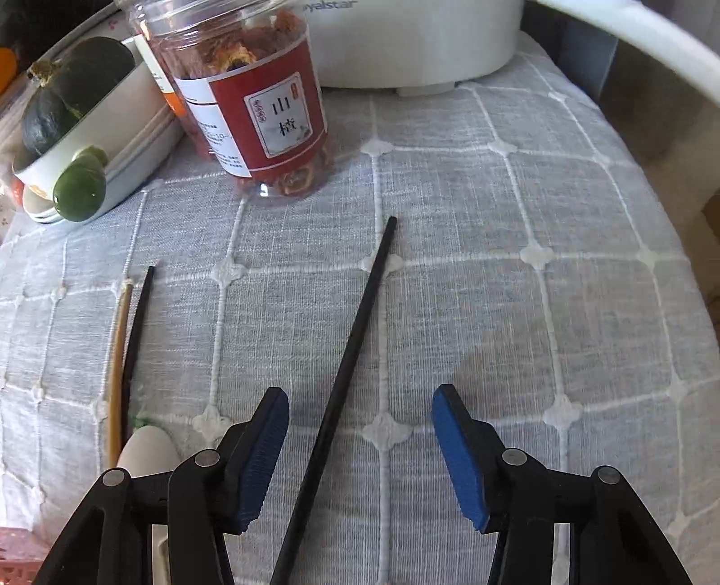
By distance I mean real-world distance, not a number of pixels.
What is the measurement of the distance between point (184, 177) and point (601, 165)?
263 mm

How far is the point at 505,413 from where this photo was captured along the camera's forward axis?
11.4cm

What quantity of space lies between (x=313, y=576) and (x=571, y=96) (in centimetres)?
33.5

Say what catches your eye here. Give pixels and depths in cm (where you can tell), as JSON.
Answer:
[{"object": "white spoon", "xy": [146, 450], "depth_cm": 11.5}, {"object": "dark squash", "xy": [67, 104]}, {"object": "wooden chopstick", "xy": [116, 360], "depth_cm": 13.2}, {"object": "grey checked cloth", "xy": [517, 315], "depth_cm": 12.8}, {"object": "white pot", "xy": [414, 40], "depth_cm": 14.3}, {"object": "black chopstick", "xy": [360, 324], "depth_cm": 13.4}]

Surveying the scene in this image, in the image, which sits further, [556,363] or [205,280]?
[205,280]

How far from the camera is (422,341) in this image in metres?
0.129

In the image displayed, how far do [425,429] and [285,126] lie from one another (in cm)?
13.2

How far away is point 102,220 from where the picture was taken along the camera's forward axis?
17.3cm

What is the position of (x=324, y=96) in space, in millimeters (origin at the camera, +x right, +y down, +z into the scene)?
(-25, -138, 191)

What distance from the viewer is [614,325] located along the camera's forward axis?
0.120 m

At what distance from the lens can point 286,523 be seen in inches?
4.16

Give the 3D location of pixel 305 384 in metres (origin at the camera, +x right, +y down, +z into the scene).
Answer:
(-0.022, 0.032, 0.127)

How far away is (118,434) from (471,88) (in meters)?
0.293

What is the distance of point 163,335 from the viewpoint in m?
0.141

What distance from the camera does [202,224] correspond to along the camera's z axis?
16.3cm

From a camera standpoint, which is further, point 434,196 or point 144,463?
point 434,196

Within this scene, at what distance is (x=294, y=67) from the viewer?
0.329ft

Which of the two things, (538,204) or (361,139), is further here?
(361,139)
